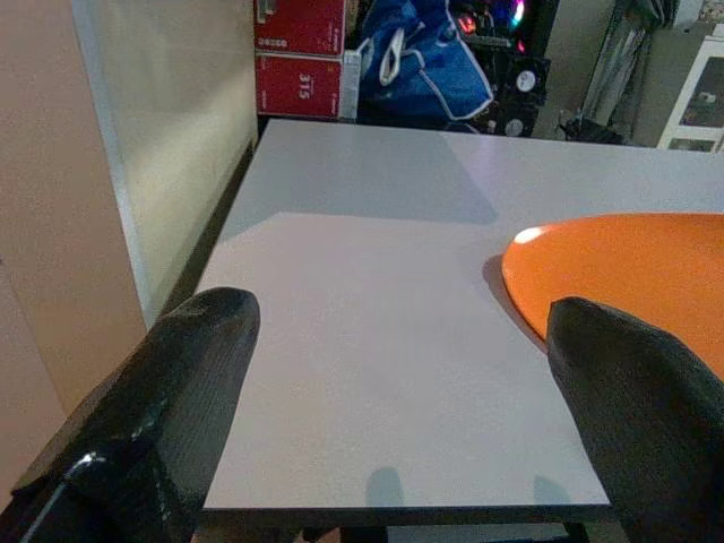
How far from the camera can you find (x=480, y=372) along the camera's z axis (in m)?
0.312

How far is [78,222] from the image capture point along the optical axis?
312mm

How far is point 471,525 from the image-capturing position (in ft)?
0.763

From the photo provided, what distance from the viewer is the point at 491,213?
0.543 metres

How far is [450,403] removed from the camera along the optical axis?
286 millimetres

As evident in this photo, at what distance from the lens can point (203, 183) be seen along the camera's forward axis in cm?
53.8

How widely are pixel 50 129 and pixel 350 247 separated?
25.3 cm

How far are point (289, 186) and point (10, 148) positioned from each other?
31.2cm

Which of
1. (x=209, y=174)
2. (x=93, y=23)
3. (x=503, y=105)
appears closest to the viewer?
(x=93, y=23)

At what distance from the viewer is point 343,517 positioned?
222 millimetres

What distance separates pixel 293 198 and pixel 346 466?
0.357m

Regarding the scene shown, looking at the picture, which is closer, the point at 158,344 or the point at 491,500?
the point at 158,344

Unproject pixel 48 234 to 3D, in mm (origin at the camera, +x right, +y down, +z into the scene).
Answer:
(-219, -27, 315)

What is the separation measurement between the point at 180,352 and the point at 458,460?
0.717ft

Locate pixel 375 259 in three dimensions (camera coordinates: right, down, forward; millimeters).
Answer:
(6, -13, 431)

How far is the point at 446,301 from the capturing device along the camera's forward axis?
382 millimetres

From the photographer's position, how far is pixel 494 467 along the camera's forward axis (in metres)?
0.251

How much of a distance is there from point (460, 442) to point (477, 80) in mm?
845

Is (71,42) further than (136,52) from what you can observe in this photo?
No

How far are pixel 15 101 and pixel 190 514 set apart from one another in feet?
0.971

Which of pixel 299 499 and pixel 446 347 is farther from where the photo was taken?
pixel 446 347

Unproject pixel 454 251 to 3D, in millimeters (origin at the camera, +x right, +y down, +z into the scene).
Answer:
(84, -22, 456)

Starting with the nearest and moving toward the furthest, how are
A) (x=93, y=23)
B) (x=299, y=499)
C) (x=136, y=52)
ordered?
(x=299, y=499) → (x=93, y=23) → (x=136, y=52)
